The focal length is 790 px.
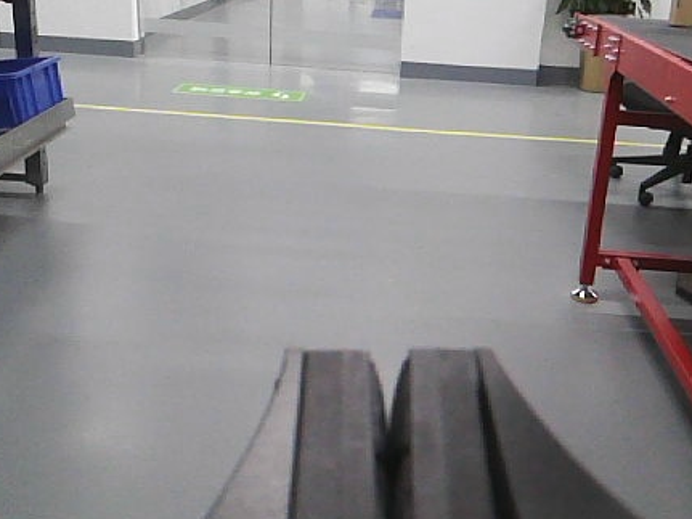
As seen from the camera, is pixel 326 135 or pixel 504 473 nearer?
pixel 504 473

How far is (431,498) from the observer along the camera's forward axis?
0.287 feet

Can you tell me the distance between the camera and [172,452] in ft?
5.253

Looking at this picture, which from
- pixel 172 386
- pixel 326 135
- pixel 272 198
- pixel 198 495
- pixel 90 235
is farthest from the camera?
pixel 326 135

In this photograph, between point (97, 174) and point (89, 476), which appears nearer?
point (89, 476)

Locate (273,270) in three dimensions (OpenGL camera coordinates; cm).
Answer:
(-21.3, -3.2, -237.0)

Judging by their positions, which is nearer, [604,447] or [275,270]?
[604,447]

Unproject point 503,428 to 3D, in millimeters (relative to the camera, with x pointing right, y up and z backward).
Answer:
(19, -20, -95)

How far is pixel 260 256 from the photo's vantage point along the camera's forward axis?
246.1 centimetres

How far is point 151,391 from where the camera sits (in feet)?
5.868

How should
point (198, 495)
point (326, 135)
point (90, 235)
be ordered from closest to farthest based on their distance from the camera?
point (198, 495), point (90, 235), point (326, 135)

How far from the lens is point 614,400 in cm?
181.7

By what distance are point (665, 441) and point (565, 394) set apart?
23.5 centimetres

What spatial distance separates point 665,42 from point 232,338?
1.297 metres

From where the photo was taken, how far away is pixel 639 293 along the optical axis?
6.681ft

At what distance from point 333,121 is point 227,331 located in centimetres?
223.7

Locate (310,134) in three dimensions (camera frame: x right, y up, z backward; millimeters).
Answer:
(-172, 611, -3820)

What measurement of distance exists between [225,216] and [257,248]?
30.6 centimetres

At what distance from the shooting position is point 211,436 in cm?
165.2

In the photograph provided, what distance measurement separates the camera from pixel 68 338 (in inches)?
77.86

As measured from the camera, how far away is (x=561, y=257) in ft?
8.349

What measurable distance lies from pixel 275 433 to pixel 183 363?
6.053 ft

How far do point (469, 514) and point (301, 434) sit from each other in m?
0.022
